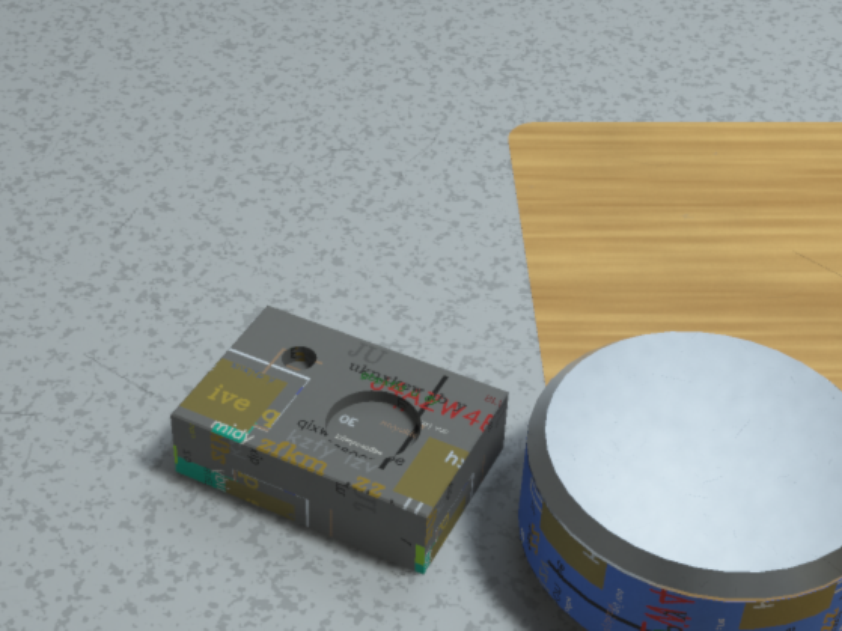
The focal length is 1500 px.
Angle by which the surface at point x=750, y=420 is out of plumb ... 90 degrees
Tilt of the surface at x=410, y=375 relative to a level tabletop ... 0 degrees
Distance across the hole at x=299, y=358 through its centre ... 1 cm
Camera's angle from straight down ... 49 degrees
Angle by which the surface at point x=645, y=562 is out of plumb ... 45 degrees
